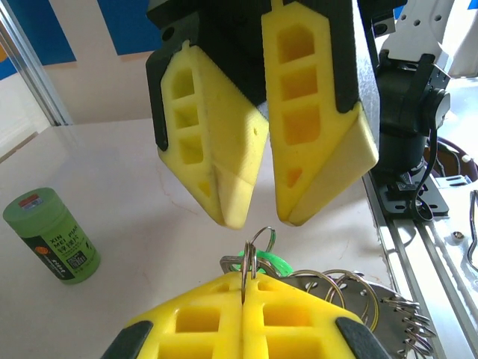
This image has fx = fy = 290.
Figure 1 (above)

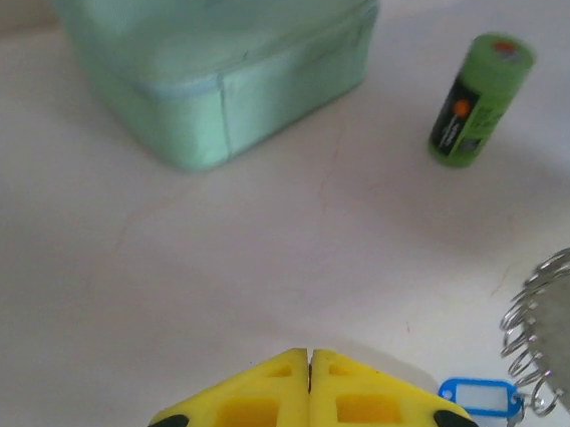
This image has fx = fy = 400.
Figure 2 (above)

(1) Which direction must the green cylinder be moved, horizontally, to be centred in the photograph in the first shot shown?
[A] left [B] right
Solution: [B]
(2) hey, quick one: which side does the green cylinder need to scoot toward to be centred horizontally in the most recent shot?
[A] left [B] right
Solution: [A]
